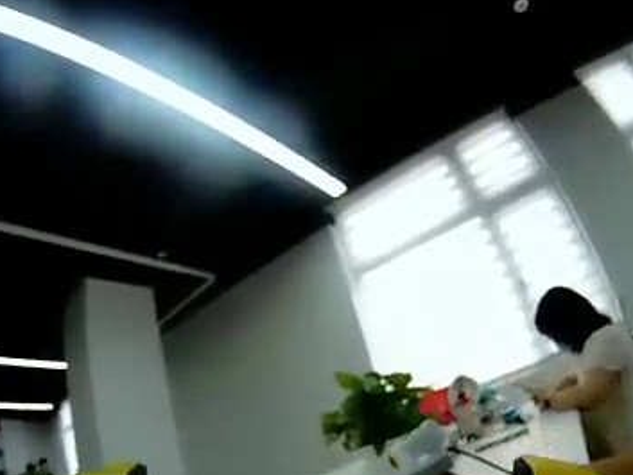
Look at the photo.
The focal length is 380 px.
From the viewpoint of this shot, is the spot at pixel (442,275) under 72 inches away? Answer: no
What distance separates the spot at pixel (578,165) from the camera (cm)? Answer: 209.8
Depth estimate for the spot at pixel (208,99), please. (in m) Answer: 1.811
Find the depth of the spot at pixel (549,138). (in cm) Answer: 226.0
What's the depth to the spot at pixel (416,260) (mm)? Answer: 2679
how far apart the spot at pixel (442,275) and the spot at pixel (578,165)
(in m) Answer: 1.263
